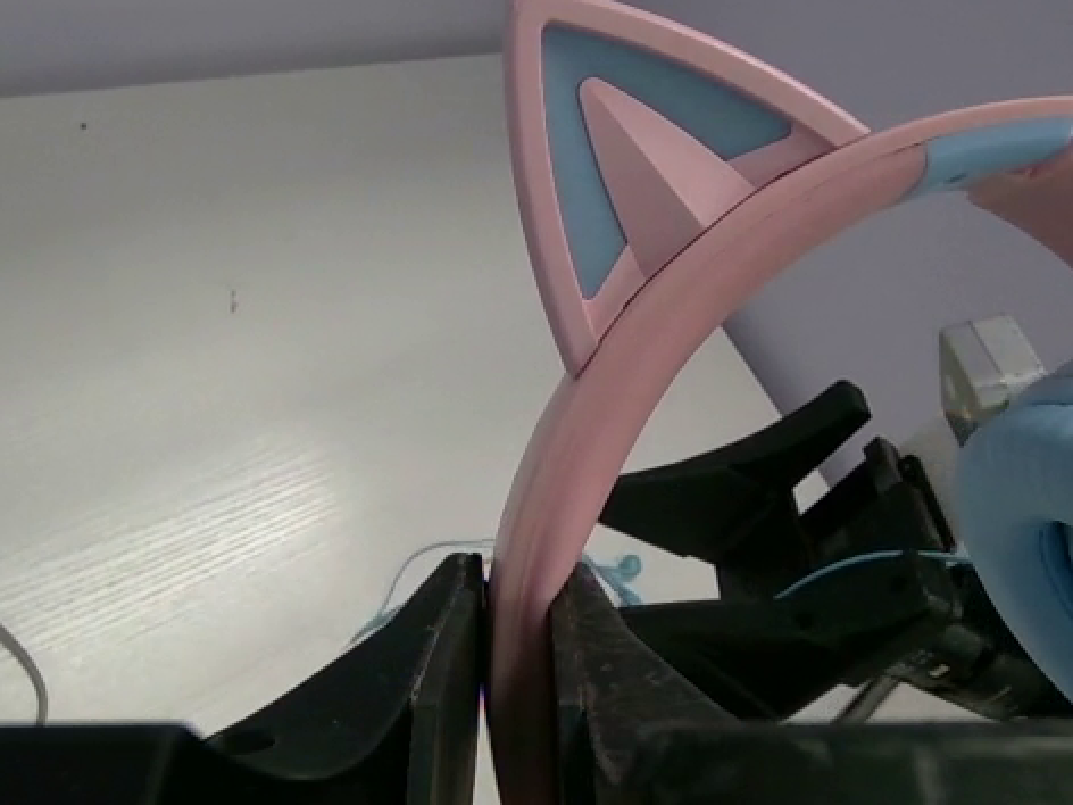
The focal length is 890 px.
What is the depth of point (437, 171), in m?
0.774
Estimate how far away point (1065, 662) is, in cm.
15.1
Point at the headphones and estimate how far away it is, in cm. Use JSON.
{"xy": [678, 169], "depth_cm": 11.9}
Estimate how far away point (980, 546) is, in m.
0.156
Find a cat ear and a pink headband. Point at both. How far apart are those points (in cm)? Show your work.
Cat ear: at (649, 123), depth ≈ 11.9 cm
Pink headband: at (710, 223), depth ≈ 12.0 cm
Difference in the image plane ≈ 1.6 cm
Depth difference = 12.0 − 11.9 = 0.1 cm
Total distance = √(difference in the image plane² + depth difference²) = √(1.6² + 0.1²) = 1.6 cm
